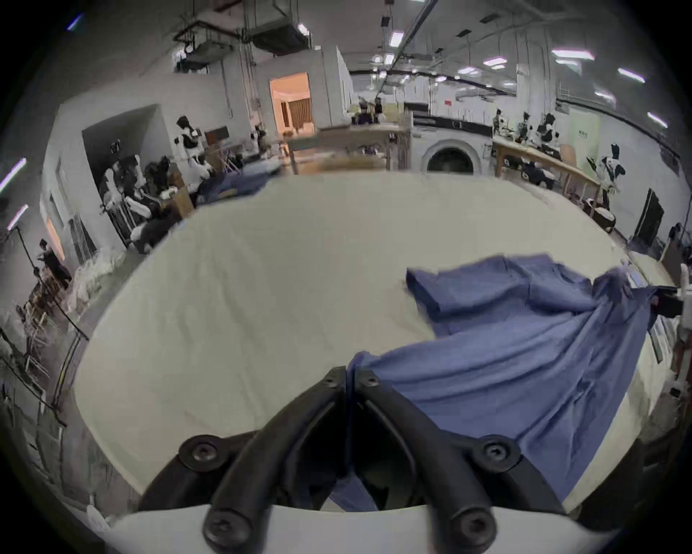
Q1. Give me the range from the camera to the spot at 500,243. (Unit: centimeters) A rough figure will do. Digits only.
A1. 39

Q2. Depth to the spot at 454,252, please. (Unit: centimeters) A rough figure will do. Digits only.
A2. 37

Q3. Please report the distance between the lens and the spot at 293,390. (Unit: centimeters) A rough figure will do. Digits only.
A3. 21

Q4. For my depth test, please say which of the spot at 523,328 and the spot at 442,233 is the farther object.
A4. spot at 442,233

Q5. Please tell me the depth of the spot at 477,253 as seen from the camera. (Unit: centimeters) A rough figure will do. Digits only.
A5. 37

